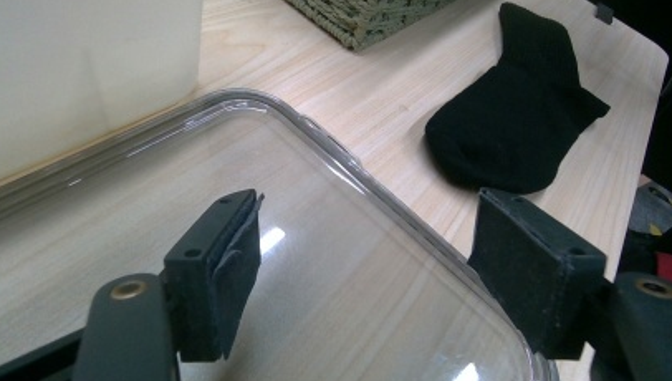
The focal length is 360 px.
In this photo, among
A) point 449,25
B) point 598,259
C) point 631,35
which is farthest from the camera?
point 631,35

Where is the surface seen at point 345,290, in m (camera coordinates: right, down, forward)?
(0.004, 0.041, 0.148)

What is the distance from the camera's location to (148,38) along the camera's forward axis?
0.13 m

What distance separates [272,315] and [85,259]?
69 millimetres

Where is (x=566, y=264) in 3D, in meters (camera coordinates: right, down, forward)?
(0.044, 0.014, 0.068)

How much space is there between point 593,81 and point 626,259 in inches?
6.20

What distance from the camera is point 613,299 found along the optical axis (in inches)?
2.49

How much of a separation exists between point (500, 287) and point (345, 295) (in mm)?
71

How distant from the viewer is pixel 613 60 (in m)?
0.36

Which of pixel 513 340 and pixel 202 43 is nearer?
pixel 513 340

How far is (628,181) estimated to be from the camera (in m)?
0.25

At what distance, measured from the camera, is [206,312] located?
6.8 centimetres

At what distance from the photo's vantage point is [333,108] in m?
0.21

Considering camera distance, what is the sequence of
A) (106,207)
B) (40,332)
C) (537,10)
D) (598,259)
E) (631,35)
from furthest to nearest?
(631,35), (537,10), (106,207), (40,332), (598,259)

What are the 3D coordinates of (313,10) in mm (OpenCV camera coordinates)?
(-15, -120, 239)

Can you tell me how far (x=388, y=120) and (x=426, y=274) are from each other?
95 millimetres

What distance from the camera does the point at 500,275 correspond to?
89 millimetres

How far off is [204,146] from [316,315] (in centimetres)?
9.1

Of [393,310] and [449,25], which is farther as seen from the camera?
[449,25]

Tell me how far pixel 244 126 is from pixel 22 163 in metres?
0.09

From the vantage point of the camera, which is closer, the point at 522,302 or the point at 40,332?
the point at 522,302

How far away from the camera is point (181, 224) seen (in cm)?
14.3

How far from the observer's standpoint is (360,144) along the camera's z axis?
19.6cm
